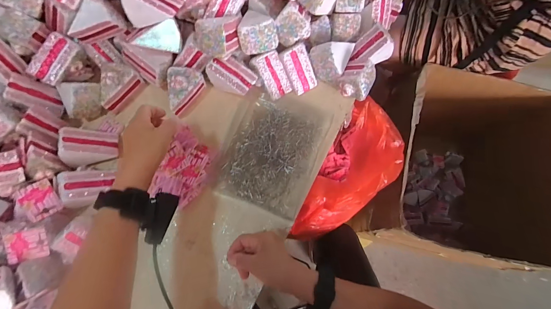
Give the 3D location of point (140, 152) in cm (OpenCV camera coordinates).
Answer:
(-18.2, -0.2, 37.2)

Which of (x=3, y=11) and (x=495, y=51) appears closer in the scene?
(x=3, y=11)

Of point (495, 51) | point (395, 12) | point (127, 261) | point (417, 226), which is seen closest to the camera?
point (127, 261)

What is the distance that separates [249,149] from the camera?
0.54m

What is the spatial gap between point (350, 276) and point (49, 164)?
2.231 feet

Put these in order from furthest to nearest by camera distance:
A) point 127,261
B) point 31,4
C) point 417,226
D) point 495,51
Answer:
point 417,226, point 495,51, point 31,4, point 127,261

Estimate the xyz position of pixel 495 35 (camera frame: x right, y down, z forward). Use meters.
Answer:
(0.708, -0.386, 0.890)

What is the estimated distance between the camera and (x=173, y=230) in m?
0.50

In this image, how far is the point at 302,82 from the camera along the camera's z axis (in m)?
0.57

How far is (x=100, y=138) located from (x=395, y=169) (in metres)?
0.65

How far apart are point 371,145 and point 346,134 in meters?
0.07

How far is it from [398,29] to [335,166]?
56.6 centimetres

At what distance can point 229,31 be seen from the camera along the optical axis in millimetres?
474

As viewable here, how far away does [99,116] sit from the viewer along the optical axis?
564mm

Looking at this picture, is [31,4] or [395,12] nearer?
[31,4]

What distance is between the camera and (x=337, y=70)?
54.0cm

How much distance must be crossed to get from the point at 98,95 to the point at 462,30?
1.05 metres

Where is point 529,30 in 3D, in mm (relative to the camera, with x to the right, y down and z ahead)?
(835, -409, 909)

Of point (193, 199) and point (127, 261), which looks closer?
point (127, 261)

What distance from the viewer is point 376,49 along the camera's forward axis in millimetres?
560

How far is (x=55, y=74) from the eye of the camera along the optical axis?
516 mm

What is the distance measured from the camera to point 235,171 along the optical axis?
0.53m

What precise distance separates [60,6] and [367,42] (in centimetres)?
57.5
